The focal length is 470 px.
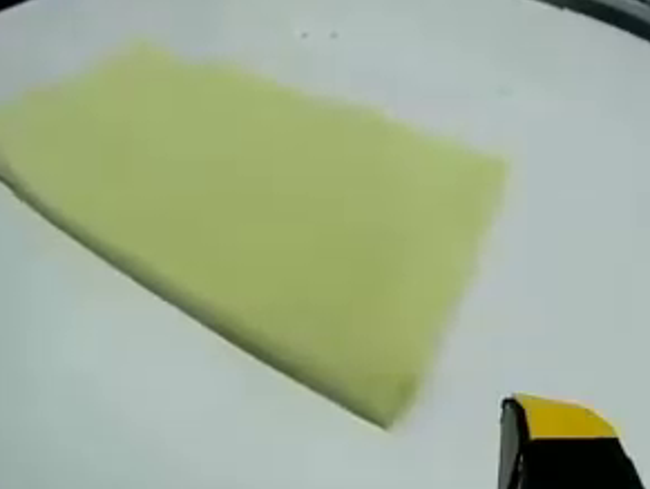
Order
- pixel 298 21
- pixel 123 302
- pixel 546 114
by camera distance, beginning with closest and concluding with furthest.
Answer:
pixel 123 302 → pixel 546 114 → pixel 298 21

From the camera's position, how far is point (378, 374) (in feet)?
0.672

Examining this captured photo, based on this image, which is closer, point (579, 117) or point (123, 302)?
point (123, 302)

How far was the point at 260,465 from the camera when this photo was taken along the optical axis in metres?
0.169

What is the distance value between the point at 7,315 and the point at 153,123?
185 mm

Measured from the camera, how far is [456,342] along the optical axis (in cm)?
22.4

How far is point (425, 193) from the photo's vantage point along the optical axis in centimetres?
30.0

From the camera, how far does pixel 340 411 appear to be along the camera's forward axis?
0.191 m

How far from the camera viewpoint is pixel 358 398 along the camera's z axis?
195 millimetres

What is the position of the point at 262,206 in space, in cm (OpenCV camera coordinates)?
(-3.6, -2.2, 27.2)

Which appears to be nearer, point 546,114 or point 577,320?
point 577,320

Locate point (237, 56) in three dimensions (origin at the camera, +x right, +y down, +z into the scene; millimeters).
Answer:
(-82, -185, 435)

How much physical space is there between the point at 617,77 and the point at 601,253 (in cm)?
43.5

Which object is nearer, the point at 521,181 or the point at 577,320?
the point at 577,320

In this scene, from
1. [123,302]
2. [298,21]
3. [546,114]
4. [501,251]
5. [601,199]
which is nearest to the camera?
[123,302]

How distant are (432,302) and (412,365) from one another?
39mm

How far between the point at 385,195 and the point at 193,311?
0.459 feet

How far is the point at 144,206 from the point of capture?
0.260 metres

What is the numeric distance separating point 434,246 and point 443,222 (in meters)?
0.023

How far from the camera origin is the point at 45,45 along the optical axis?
435mm

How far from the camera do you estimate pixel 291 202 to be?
0.279 meters

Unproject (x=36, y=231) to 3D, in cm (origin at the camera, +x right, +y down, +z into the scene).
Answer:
(-16.4, -0.4, 23.7)

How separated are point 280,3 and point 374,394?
558mm
